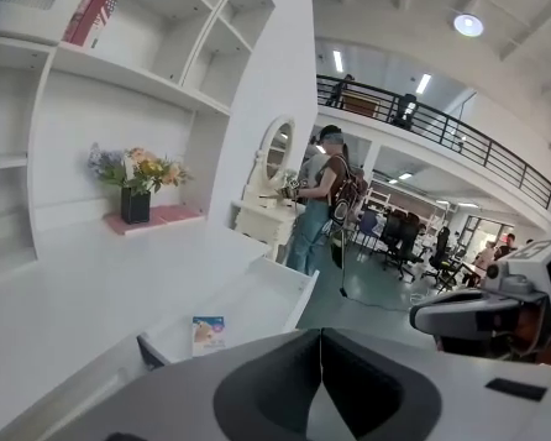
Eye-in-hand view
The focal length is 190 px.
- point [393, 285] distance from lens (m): 2.35
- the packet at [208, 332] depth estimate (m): 0.44
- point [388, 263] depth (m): 3.09
